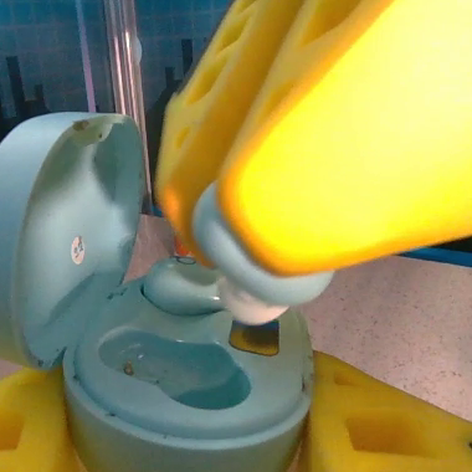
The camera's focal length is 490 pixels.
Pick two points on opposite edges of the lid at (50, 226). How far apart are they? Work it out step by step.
Physical span ≈ 3.6 cm
Edge pixels: (17, 362), (79, 114)
Span in pixels = √((79 − 17)² + (362 − 114)²) = 256 px
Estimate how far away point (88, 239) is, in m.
0.097
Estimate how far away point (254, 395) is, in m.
0.064
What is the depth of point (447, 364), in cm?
44.8
